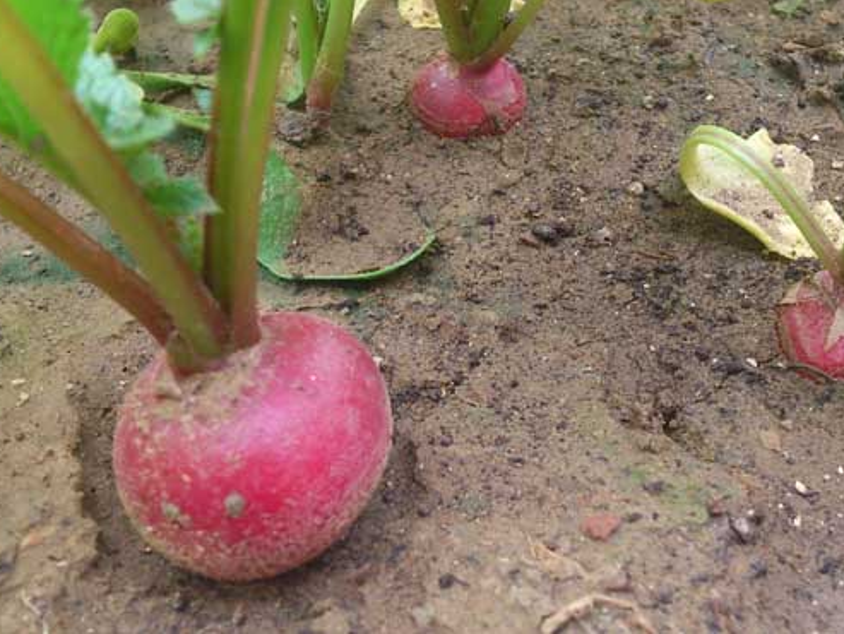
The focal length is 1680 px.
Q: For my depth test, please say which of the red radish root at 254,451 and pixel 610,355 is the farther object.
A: pixel 610,355
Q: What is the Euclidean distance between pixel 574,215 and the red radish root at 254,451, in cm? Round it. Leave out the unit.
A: 12
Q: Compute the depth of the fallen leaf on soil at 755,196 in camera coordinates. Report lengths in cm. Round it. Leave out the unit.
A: 35
